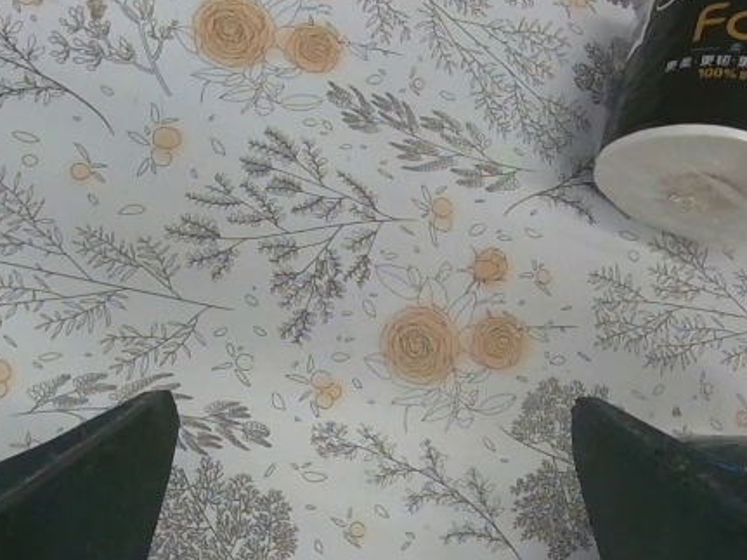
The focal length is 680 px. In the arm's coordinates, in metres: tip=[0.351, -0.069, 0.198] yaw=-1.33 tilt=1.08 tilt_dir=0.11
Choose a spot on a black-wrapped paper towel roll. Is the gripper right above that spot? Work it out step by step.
Black-wrapped paper towel roll: at (725, 120)
Where the gripper would land: (284, 435)
Gap right in the picture ≈ 0.165 m
Gap up in the picture ≈ 0.128 m
Picture right, in the arm's axes = (cos(yaw), sin(yaw)) = (cos(-1.33), sin(-1.33)) = (0.238, -0.971)
Picture up, in the arm's axes = (-sin(yaw), cos(yaw)) = (0.971, 0.238)
Move = gap right × picture right + gap up × picture up = 0.165 × (0.238, -0.971) + 0.128 × (0.971, 0.238) = (0.164, -0.130) m
New position = tip + move = (0.351, -0.069) + (0.164, -0.130) = (0.515, -0.199) m
Length of the move = √(0.164² + (-0.130)²) = 0.209 m
Lined up (within 0.02 m)? 0.209 ≥ 0.02, so no
